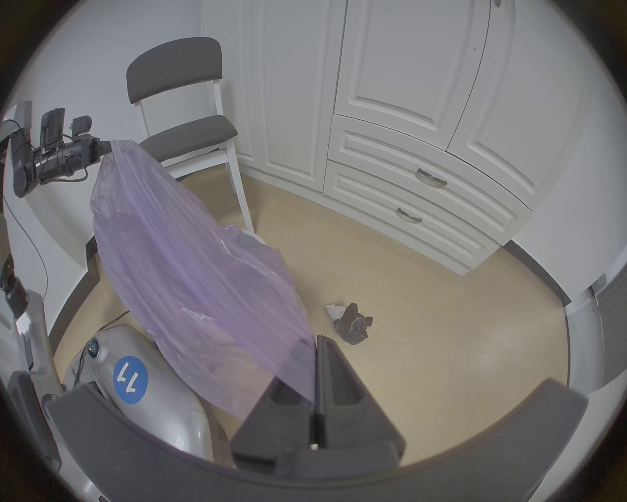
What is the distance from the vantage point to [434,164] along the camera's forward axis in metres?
0.443

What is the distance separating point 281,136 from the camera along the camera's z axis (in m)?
0.674

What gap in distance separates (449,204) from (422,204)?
0.101 m

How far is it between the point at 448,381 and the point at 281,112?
121.9cm

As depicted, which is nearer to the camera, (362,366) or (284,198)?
(362,366)

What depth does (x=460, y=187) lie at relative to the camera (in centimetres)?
43.4

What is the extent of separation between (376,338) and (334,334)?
0.139 m

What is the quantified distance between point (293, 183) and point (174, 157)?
611mm

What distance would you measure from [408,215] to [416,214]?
1.48 inches

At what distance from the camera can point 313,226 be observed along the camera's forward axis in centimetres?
77.6

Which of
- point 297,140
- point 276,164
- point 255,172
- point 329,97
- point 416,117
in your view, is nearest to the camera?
point 416,117

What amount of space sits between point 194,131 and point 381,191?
0.688 m

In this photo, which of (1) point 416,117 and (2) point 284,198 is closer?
(1) point 416,117

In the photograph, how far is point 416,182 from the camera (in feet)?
1.700

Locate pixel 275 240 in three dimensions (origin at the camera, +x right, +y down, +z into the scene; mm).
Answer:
(-161, -47, 712)

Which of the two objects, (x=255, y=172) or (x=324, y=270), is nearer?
(x=324, y=270)

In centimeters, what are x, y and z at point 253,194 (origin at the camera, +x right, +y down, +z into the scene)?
(-33.8, -31.7, 89.6)

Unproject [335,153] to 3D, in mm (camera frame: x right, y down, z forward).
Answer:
(87, -387, 614)

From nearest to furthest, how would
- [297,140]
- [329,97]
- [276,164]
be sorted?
[329,97] → [297,140] → [276,164]

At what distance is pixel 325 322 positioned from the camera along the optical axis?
20.62 inches

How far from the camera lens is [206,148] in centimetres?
36.7

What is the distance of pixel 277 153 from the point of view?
758 millimetres

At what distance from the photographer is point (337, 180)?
0.702 meters
